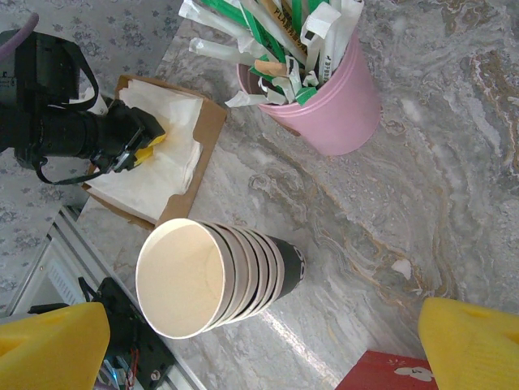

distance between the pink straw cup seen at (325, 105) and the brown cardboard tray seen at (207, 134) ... 23.6 cm.
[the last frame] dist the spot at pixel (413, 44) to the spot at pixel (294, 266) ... 29.6 cm.
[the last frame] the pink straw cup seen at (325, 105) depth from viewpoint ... 27.1 cm.
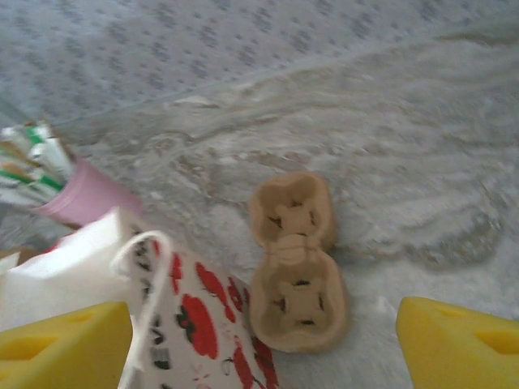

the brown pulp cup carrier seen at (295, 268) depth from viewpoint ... 37.4 cm.
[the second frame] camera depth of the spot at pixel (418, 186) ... 44.4 cm.
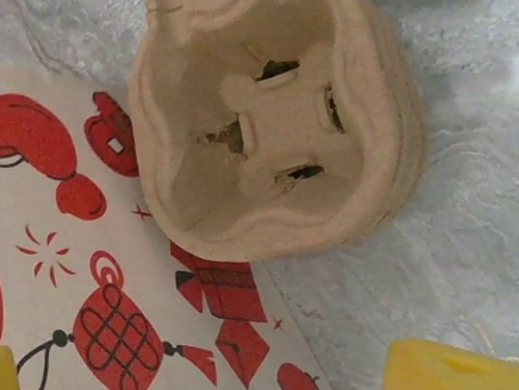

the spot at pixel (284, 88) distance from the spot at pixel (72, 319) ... 13.0 cm.
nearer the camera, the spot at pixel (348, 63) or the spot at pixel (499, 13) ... The spot at pixel (348, 63).
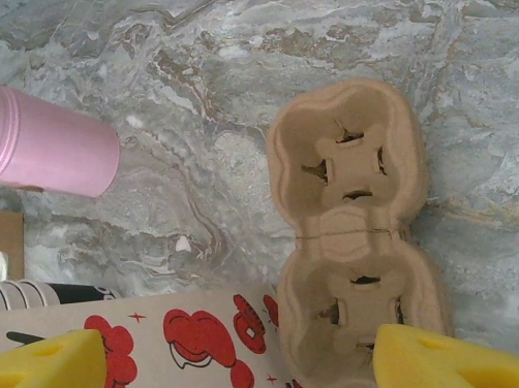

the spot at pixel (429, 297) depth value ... 24.1 cm.
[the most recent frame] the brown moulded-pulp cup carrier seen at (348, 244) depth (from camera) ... 26.9 cm.
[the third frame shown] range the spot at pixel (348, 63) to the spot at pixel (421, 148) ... 4.6 cm.
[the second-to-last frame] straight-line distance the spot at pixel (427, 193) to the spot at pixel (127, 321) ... 14.7 cm.
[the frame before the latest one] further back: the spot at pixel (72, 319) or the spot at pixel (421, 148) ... The spot at pixel (421, 148).
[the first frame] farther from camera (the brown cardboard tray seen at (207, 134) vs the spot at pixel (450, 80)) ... The brown cardboard tray seen at (207, 134).
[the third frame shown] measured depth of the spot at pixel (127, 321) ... 18.8 cm.
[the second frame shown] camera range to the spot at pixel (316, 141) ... 54.1 cm.
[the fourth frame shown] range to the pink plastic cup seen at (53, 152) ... 43.3 cm.
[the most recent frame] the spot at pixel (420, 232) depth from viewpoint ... 32.7 cm.
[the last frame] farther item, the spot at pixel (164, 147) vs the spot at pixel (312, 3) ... The spot at pixel (164, 147).
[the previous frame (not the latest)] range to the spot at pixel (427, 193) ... 25.8 cm.
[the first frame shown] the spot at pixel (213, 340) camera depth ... 44.1 cm.
